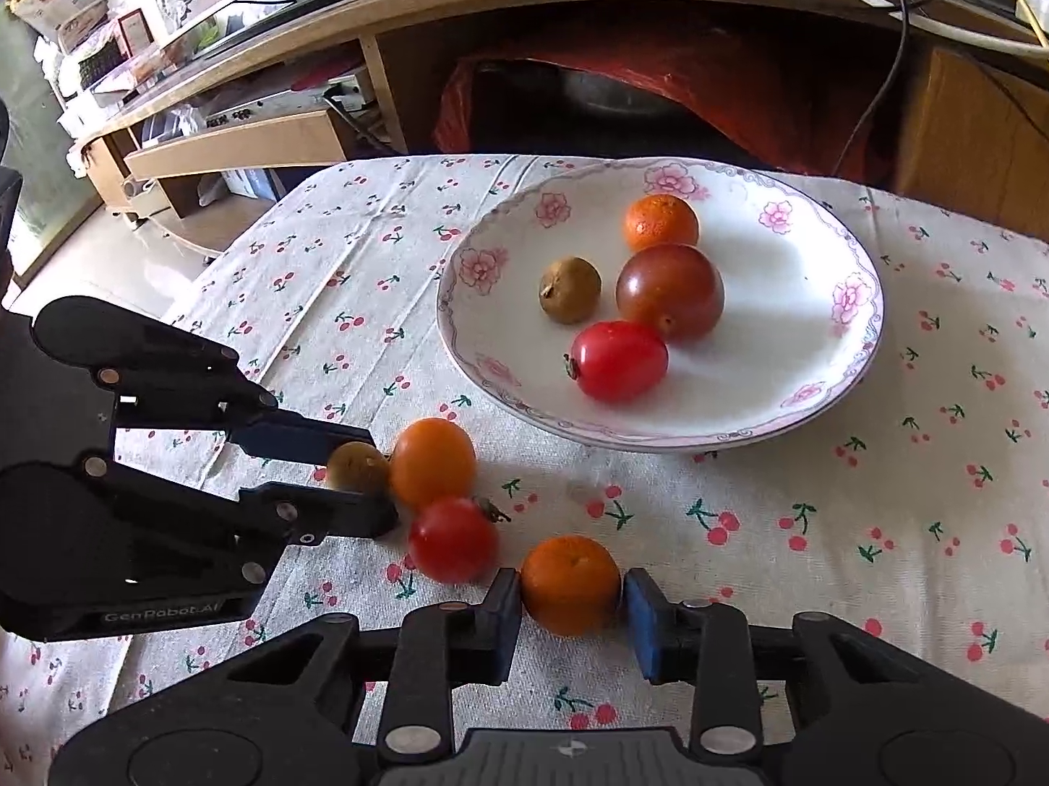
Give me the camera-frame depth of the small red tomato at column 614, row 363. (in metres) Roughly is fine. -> 0.18
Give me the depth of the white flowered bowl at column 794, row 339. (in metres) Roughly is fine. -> 0.20
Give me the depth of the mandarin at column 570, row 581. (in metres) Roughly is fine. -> 0.14
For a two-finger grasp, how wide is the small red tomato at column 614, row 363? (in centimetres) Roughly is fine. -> 3
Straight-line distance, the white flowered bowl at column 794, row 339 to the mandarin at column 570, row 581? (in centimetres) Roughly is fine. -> 14
